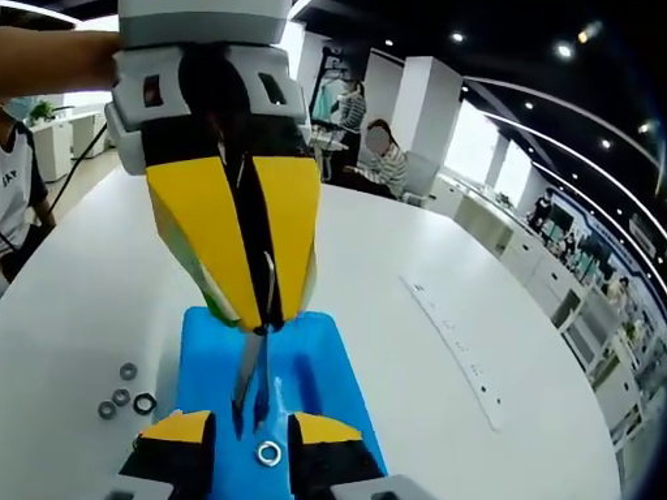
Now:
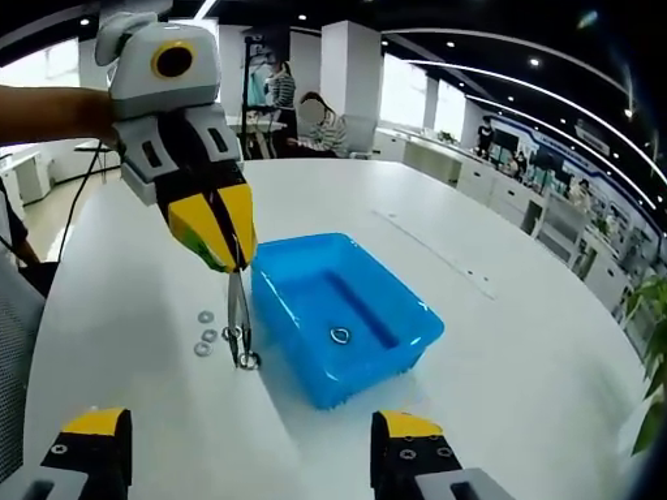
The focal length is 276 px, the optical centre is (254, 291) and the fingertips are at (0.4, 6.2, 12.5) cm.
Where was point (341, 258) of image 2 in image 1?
[322, 347]
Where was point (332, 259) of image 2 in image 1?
[311, 347]
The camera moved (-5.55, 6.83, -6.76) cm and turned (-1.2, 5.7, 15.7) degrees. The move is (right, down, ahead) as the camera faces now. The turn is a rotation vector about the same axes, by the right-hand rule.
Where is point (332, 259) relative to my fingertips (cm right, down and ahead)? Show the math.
In image 1: (311, 347)
Lens distortion: small
Without the rotation = (311, 347) rotated by (1.2, -5.7, -15.7) degrees = (295, 327)
Disparity in y = 327 - 259 = 68 px
Pixels from centre = 327 - 291 = 36 px
Depth = (focal length * move down - pixels from centre * move ahead) / disparity = (276 * 6.83 - 36 * (-6.76)) / 68 = (1885.08 - (-243.36)) / 68 = 2128.44 / 68 = 31.3 cm
Right of the camera ≈ 9.2 cm
Down from the camera ≈ -3.7 cm
Offset = (right, down, depth) - fingertips = (9.2, -3.7, 31.3) - (0.4, 6.2, 12.5) = (8.8, -9.9, 18.8) cm
Between the fingers? no
